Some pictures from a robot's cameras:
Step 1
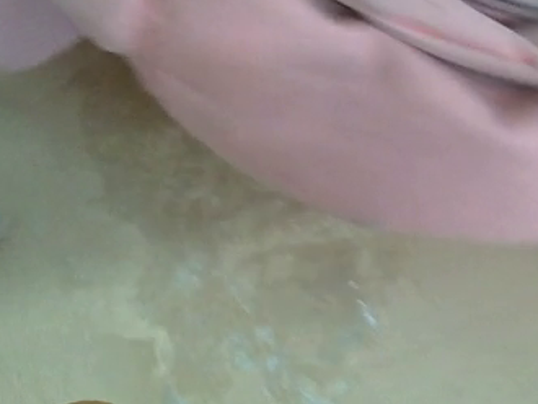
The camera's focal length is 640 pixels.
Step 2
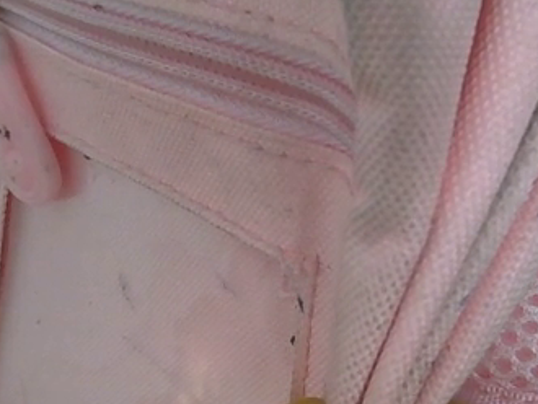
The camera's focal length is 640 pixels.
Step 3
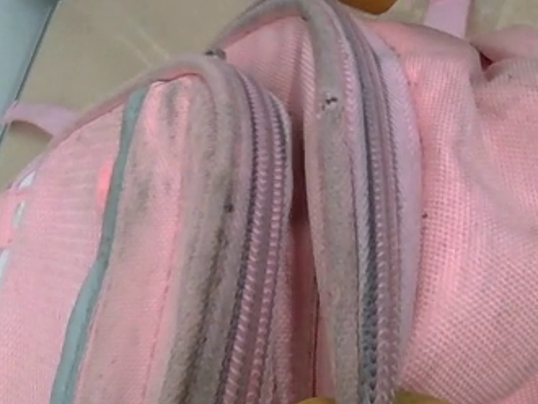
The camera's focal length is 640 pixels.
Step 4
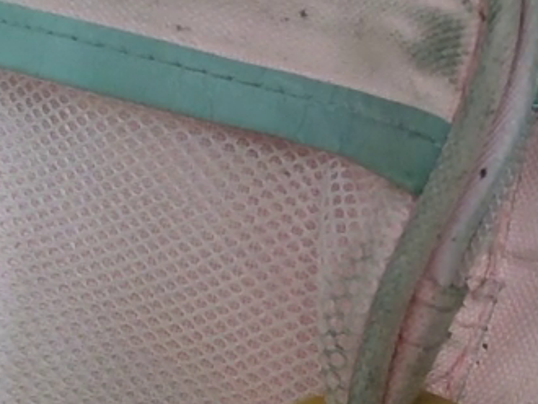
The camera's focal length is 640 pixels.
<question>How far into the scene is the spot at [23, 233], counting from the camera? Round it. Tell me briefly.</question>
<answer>The depth is 0.11 m.</answer>
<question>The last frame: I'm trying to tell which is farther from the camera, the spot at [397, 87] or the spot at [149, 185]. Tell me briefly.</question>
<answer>The spot at [149, 185] is further.</answer>
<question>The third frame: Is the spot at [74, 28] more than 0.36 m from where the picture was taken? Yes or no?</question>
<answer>Yes</answer>
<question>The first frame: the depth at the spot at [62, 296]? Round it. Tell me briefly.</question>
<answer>0.20 m from the camera.</answer>
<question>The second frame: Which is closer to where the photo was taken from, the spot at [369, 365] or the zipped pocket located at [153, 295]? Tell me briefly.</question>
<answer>It's the spot at [369, 365].</answer>
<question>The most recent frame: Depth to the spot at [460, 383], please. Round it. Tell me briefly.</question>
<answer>Looks like 0.09 m.</answer>
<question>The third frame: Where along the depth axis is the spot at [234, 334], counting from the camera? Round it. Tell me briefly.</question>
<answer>0.11 m.</answer>
